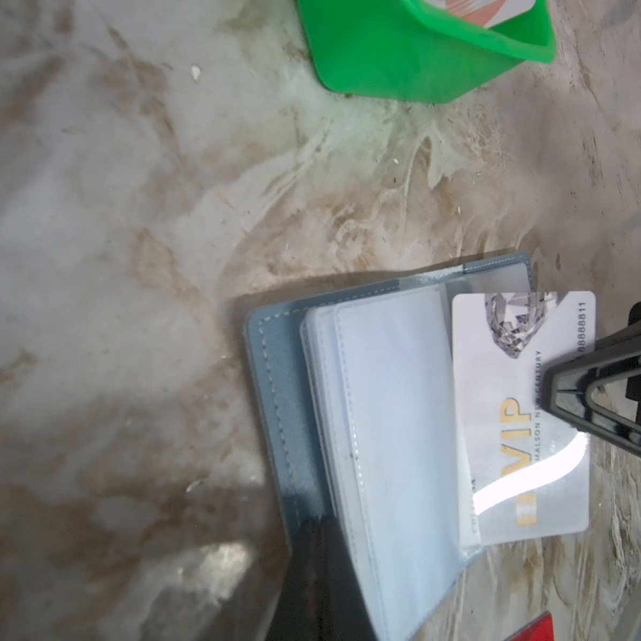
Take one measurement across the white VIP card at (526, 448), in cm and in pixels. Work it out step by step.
Actual size ≈ 8.0 cm
Opposite edges: (523, 293), (528, 538)
Size in pixels = sqrt((528 - 523)^2 + (538 - 293)^2) = 245 px
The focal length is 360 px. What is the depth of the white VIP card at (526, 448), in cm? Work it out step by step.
Distance = focal length * actual size / size in pixels = 360 * 8.0 / 245 = 11.8 cm
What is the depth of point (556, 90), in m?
0.237
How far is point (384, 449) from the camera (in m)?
0.100
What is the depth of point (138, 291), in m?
0.080
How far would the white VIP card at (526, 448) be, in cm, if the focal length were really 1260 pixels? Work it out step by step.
Distance = focal length * actual size / size in pixels = 1260 * 8.0 / 245 = 41.1 cm
